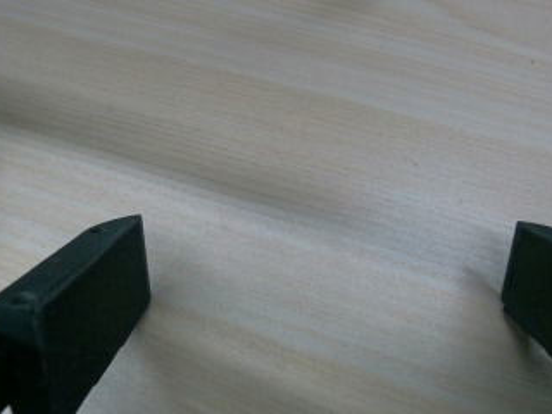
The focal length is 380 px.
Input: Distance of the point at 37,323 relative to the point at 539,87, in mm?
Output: ~159 mm
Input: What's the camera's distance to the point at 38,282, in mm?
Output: ~57 mm
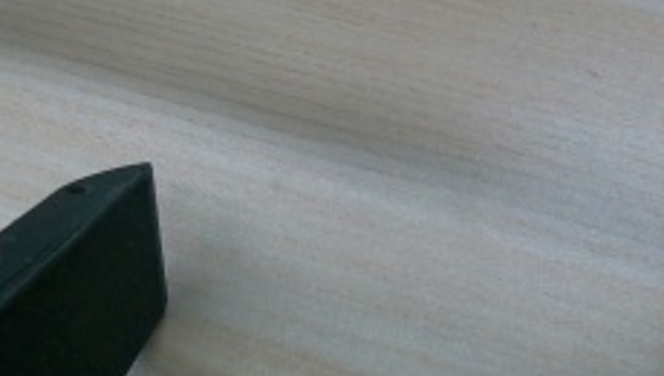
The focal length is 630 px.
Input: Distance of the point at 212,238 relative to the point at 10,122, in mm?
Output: ~45 mm
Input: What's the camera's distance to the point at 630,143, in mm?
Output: ~106 mm
